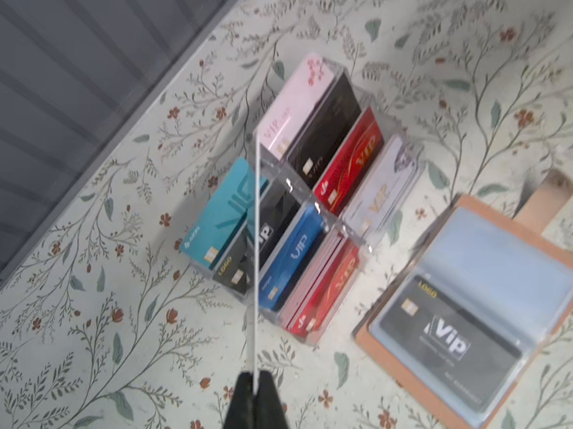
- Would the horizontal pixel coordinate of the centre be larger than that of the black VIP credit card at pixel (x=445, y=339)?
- no
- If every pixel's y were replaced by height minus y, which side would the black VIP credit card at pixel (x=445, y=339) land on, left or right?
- right
